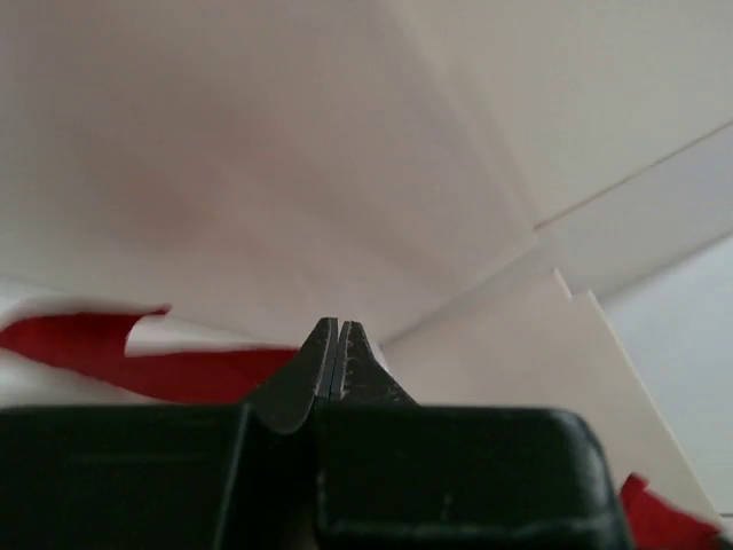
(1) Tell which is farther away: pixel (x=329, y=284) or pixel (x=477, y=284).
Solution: pixel (x=477, y=284)
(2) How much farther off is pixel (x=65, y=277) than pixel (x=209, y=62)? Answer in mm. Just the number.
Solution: 164
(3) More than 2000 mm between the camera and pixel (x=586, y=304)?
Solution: No.
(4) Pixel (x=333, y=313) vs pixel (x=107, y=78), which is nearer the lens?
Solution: pixel (x=107, y=78)
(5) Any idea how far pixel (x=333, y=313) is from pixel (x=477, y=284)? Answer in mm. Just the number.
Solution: 338
